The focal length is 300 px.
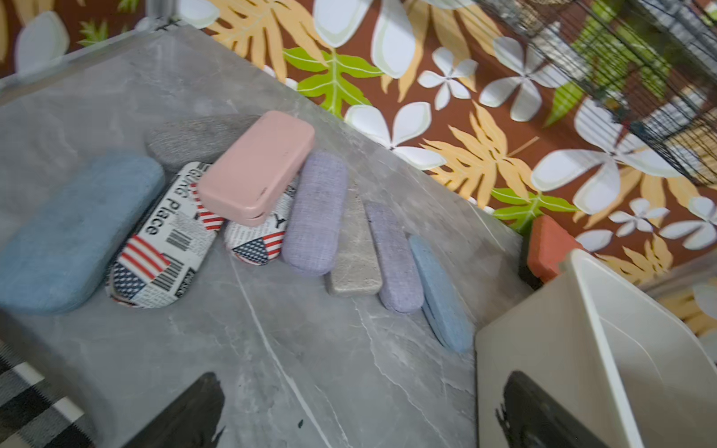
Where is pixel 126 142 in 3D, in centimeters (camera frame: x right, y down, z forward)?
(-26.4, -8.7, 34.4)

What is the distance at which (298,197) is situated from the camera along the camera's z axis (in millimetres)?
348

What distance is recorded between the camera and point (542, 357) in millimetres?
306

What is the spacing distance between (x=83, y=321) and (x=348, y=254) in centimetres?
24.4

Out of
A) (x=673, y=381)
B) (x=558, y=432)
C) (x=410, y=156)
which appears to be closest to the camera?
(x=558, y=432)

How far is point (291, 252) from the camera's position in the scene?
0.317 m

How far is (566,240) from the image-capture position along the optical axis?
0.636 m

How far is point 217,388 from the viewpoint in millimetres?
94

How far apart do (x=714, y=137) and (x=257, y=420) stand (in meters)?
0.778

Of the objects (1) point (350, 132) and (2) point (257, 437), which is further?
(1) point (350, 132)

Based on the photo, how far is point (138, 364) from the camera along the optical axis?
242 mm

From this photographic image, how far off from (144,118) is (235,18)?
279 millimetres

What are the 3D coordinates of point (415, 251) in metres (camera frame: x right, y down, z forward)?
(0.082, 0.037, 0.429)

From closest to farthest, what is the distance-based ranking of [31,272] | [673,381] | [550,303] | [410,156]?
[31,272] → [550,303] → [673,381] → [410,156]

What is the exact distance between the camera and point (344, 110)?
0.610m

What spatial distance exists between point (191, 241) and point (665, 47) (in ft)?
2.223

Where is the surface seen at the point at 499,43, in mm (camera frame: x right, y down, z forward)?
(229, -275, 482)

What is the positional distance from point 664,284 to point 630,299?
0.548 meters

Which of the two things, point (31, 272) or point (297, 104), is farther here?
point (297, 104)

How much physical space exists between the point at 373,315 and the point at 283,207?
16.5 centimetres

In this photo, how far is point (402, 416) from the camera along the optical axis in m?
0.322

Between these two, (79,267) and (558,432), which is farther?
(79,267)

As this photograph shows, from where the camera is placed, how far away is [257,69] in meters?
0.541
